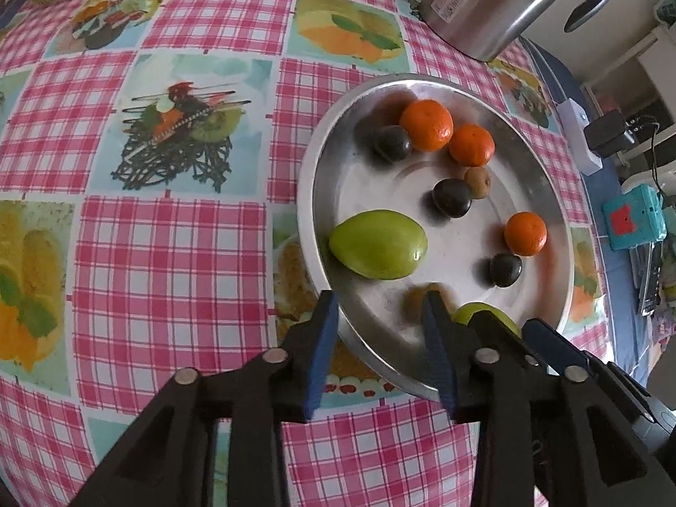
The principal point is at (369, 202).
Tell me the x, y and z of the green mango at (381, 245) as seen from the camera, in cm, with x forward, y left, z up.
Answer:
(15.5, -0.2, -1.3)
